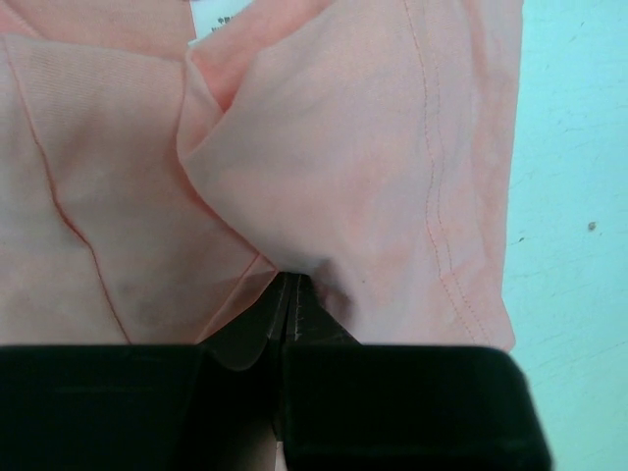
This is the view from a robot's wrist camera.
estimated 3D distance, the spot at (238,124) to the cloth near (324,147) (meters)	0.030
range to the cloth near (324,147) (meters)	0.134
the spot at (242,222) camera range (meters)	0.132
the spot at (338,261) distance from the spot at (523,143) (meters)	0.110
